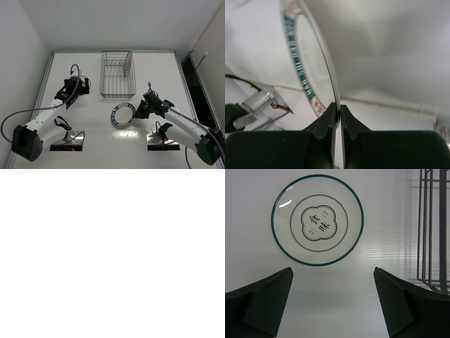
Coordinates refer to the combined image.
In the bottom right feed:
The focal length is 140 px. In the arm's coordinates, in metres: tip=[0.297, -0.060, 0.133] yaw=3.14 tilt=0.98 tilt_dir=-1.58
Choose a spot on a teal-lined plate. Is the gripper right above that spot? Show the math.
Teal-lined plate: pixel (317, 220)
Going straight down, the gripper lands at: (334, 270)
Error right in the picture ≈ -0.034 m
Error up in the picture ≈ 0.101 m
Picture right, in the arm's axes = (cos(yaw), sin(yaw)) = (cos(3.14), sin(3.14)) = (-1.000, 0.002)
Picture up, in the arm's axes = (-sin(yaw), cos(yaw)) = (-0.002, -1.000)
Move = error right × picture right + error up × picture up = -0.034 × (-1.000, 0.002) + 0.101 × (-0.002, -1.000) = (0.034, -0.101) m
Goal = tip + move = (0.297, -0.060) + (0.034, -0.101) = (0.331, -0.161) m
Length of the move = √(0.034² + (-0.101)²) = 0.107 m
Lined up (within 0.02 m)? 0.107 ≥ 0.02, so no
